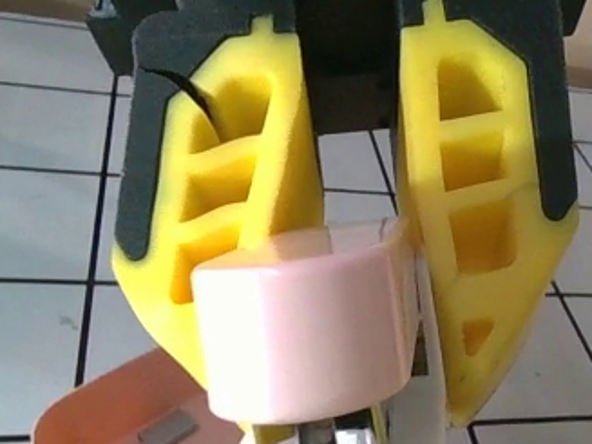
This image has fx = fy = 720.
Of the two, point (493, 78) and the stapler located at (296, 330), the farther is point (493, 78).
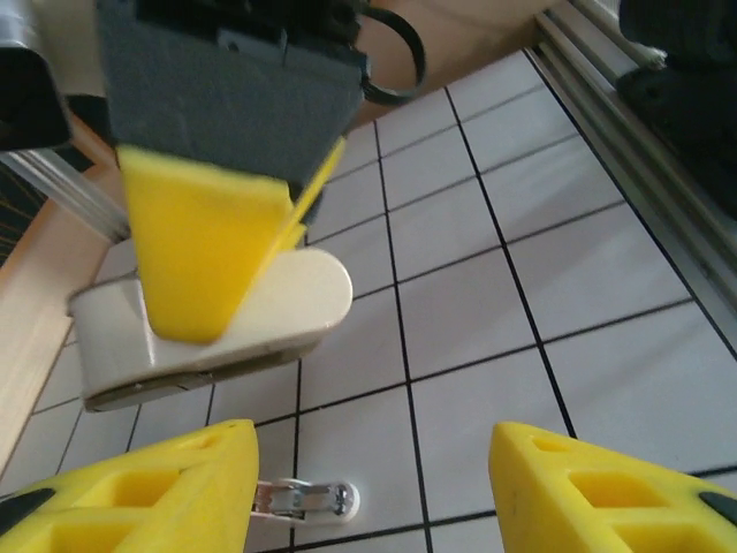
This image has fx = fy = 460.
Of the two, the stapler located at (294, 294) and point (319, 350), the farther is point (319, 350).
